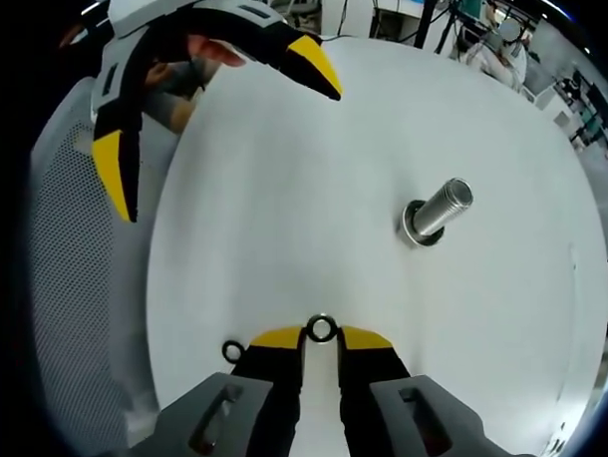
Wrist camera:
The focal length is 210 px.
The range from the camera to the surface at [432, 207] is 11 centimeters.
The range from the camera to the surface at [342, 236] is 15 centimeters.
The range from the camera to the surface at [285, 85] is 22 centimeters.
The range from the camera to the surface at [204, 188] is 17 centimeters.
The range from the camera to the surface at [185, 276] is 15 centimeters.
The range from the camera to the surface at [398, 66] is 24 centimeters.
